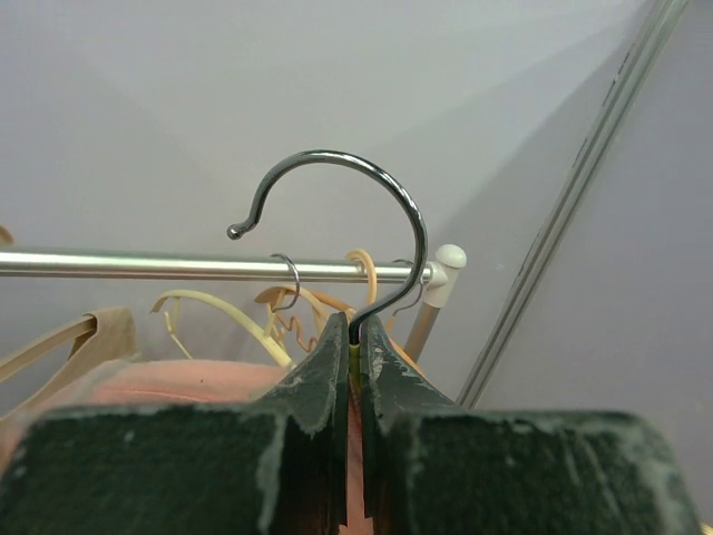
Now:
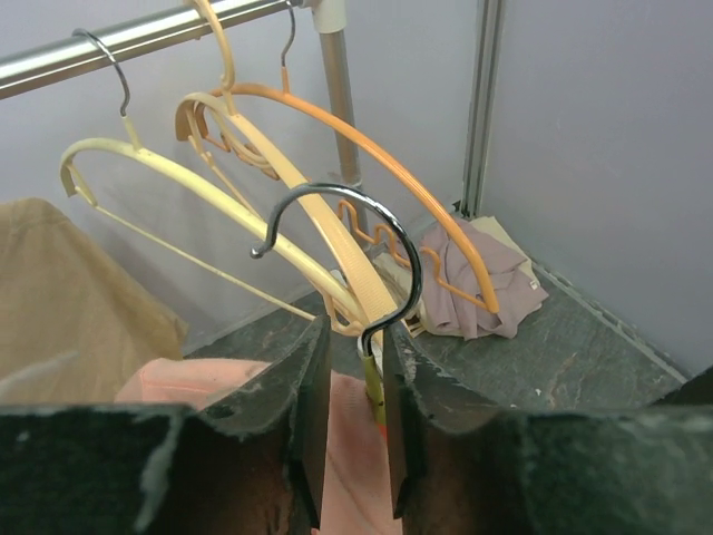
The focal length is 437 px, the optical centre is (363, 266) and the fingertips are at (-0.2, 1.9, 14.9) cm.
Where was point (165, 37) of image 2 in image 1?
[335, 278]
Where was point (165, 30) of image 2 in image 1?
[337, 274]
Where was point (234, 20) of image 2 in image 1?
[382, 280]
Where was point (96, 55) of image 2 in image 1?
[286, 274]
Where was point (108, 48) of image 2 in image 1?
[298, 272]
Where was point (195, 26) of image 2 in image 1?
[357, 277]
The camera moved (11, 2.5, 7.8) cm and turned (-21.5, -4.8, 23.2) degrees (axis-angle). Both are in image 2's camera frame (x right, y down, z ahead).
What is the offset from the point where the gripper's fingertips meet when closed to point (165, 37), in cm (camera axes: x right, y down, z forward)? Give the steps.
Match in image 1: (335, 278)
Lens distortion: small
With the camera's turn undone = (335, 278) rotated by (21.5, 4.8, -23.2) degrees = (343, 116)
Shift in x = 343 - 165 = 178 px
Pixels from centre = 343 - 363 = -20 px
Depth = (focal length × move right - pixels from centre × move ahead) / shift = (437 × 11 - (-20) × 7.8) / 178 = (4807 - (-156)) / 178 = 4963 / 178 = 27.9 cm
Right of the camera ≈ -12.8 cm
Down from the camera ≈ -14.9 cm
Offset = (right, down, depth) - fingertips = (-12.8, -14.9, 27.9) - (-0.2, 1.9, 14.9) = (-12.6, -16.8, 13.0) cm
Between the fingers? no
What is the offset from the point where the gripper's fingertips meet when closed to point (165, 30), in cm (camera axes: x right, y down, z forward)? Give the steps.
Match in image 1: (337, 274)
Lens distortion: small
With the camera's turn undone = (337, 274) rotated by (21.5, 4.8, -23.2) degrees = (344, 111)
Shift in x = 344 - 165 = 179 px
Pixels from centre = 344 - 363 = -19 px
Depth = (focal length × move right - pixels from centre × move ahead) / shift = (437 × 11 - (-19) × 7.8) / 179 = (4807 - (-148.2)) / 179 = 4955.2 / 179 = 27.7 cm
Right of the camera ≈ -12.8 cm
Down from the camera ≈ -15.2 cm
Offset = (right, down, depth) - fingertips = (-12.8, -15.2, 27.7) - (-0.2, 1.9, 14.9) = (-12.6, -17.1, 12.8) cm
Between the fingers? no
